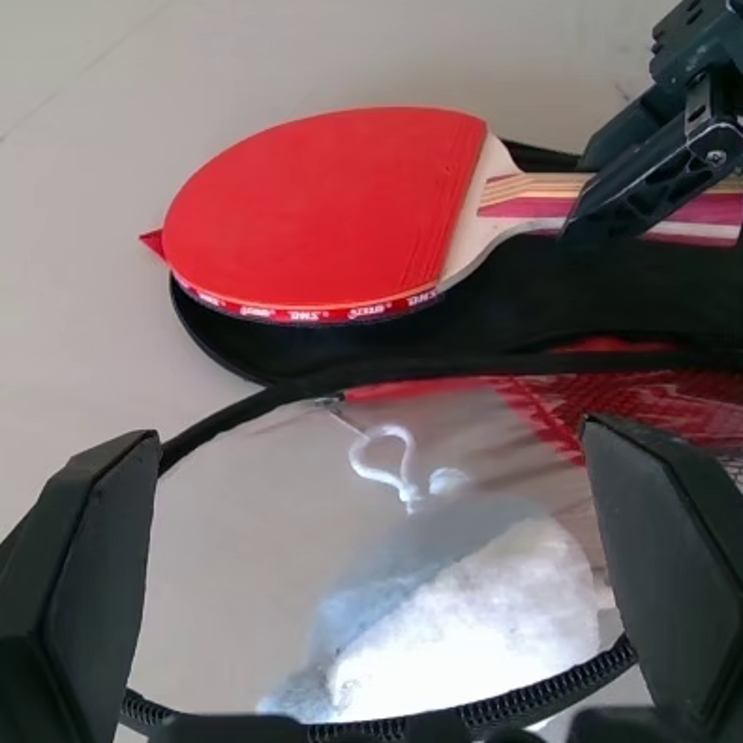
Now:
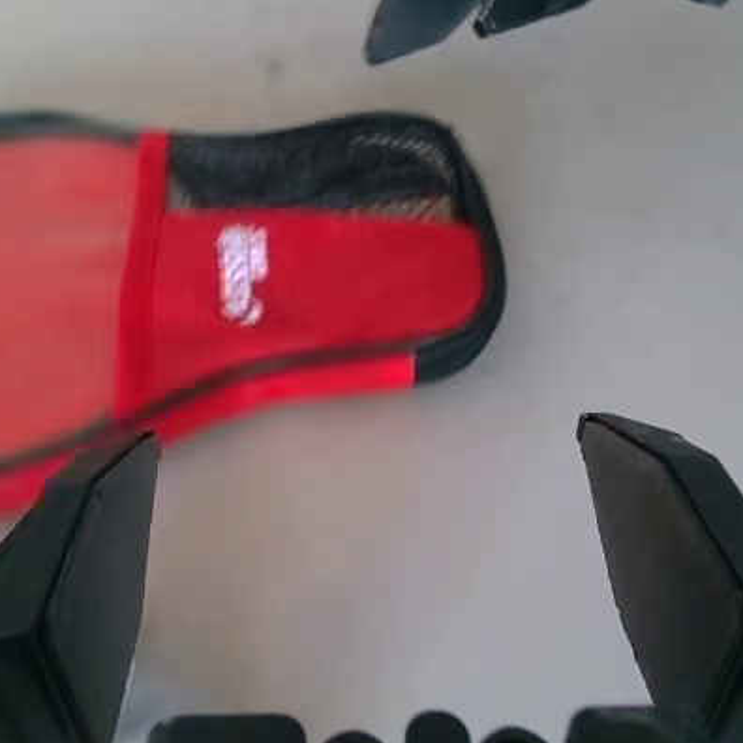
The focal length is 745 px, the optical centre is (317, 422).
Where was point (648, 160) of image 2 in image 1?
out of view
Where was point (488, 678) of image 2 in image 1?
out of view
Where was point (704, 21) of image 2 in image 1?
out of view
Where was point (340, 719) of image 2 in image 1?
[616, 634]
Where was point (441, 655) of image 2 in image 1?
hidden
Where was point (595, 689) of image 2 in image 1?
out of view
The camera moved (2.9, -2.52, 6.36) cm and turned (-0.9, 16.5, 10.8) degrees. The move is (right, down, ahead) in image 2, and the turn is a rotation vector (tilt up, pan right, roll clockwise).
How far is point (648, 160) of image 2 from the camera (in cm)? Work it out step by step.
Match in image 1: out of view, so can't triangulate
Estimated depth: about 31.3 cm
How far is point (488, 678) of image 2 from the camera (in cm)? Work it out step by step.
Match in image 1: out of view, so can't triangulate
Estimated depth: about 19.5 cm
